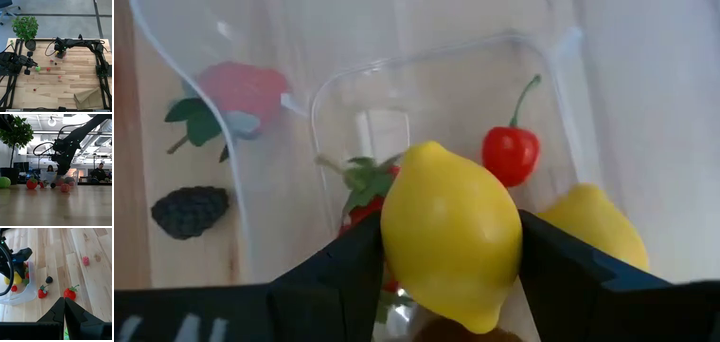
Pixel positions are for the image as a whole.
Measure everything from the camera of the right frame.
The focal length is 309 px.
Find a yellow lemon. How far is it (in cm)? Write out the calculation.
Location: (451, 236)
Edge pixels: (384, 201), (518, 270)
Span in pixels = √((518 − 384)² + (270 − 201)²) = 151 px
Real span ≈ 4.3 cm
Distance = focal length × real span / span in pixels = 309 × 4.3 / 151 = 8.8 cm
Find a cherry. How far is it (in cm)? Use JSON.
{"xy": [510, 156], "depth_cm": 11.9}
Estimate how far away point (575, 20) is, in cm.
13.9
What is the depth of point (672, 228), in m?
0.135
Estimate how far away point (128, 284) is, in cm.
14.5
